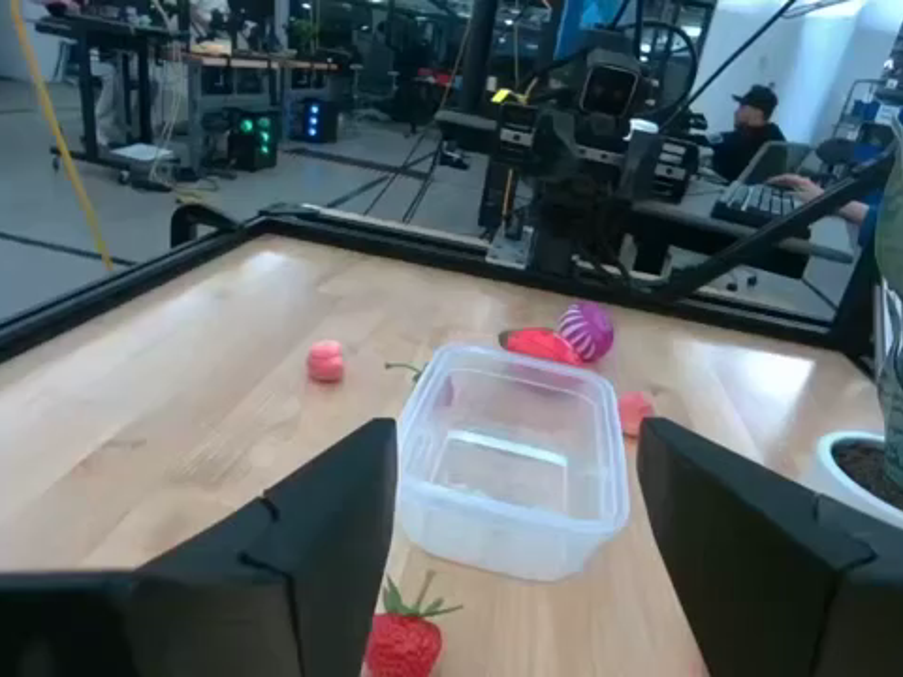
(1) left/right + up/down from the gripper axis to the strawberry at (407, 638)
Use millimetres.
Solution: Left by 34 mm; down by 137 mm
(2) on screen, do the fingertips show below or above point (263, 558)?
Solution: Above
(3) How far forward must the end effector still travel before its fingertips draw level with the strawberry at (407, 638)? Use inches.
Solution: 3.6 in
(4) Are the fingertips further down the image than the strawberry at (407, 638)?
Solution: No
